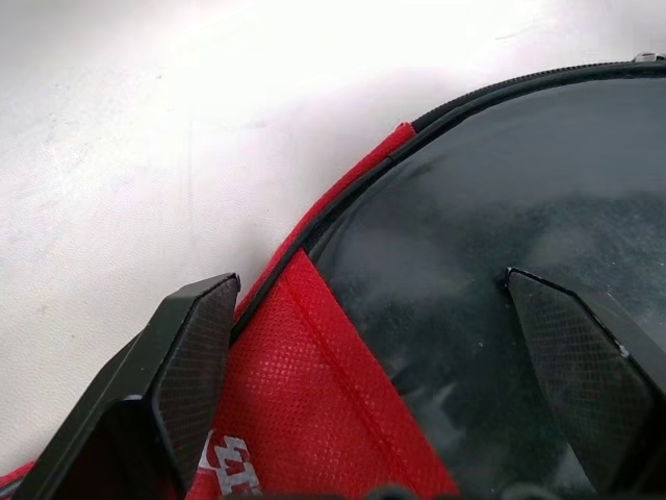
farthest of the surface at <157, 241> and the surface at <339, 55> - the surface at <339, 55>
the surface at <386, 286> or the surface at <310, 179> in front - the surface at <386, 286>
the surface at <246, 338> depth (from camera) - 0.101 meters
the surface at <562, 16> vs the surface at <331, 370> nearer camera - the surface at <331, 370>
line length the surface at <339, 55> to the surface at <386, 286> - 0.106 meters
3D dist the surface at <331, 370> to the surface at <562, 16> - 0.171 meters
